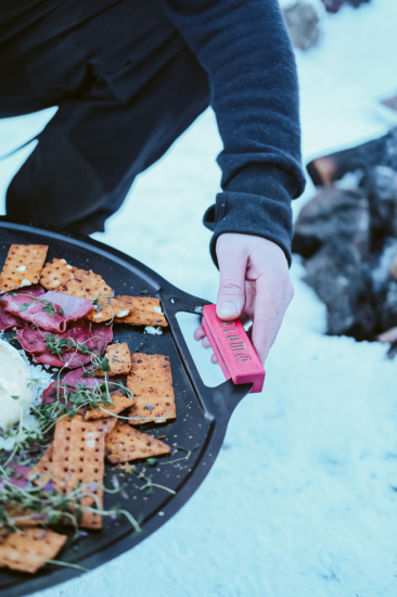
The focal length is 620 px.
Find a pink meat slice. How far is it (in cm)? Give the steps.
Pixel: (68, 355)
Opposite edges: (23, 347), (112, 339)
Size in pixels = √((112 − 23)² + (347 − 339)²) = 89 px
True size ≈ 8.8 cm
Distance = focal length × true size ÷ size in pixels = 620 × 8.8 ÷ 89 = 61.3 cm
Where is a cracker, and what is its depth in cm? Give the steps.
Pixel: (79, 462)
Opposite edges: (73, 417), (90, 528)
Size in pixels = √((90 − 73)² + (528 − 417)²) = 112 px
True size ≈ 9.1 cm
Distance = focal length × true size ÷ size in pixels = 620 × 9.1 ÷ 112 = 50.4 cm
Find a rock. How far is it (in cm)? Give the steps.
Pixel: (343, 290)
Opposite edges: (325, 244), (361, 339)
Size in pixels = √((361 − 325)² + (339 − 244)²) = 102 px
True size ≈ 18.1 cm
Distance = focal length × true size ÷ size in pixels = 620 × 18.1 ÷ 102 = 110.0 cm
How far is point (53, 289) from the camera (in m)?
0.66
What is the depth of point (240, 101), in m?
0.73
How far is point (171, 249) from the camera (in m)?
1.14
